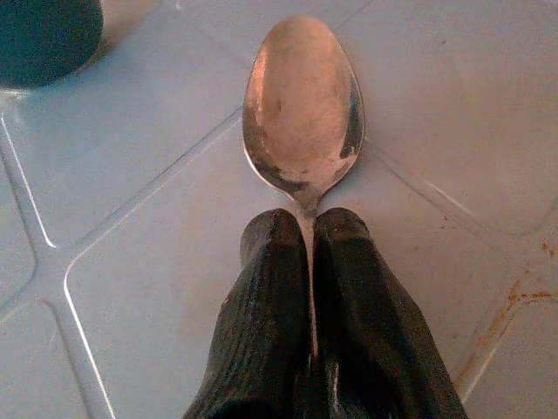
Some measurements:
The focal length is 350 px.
Give me the range from the camera to the spot at pixel (339, 281). A rough figure will do. Spell it out.
three inches
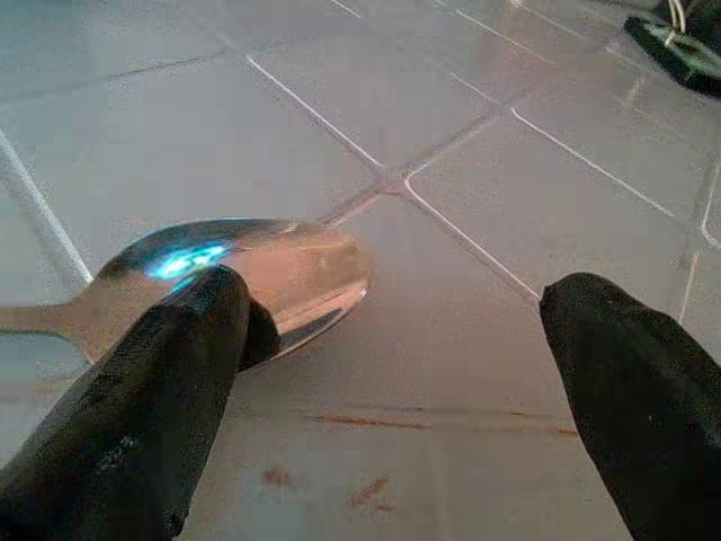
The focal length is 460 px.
Give me the range from the camera to the spot at pixel (447, 165). A rough figure will do. Spell it out.
eight inches
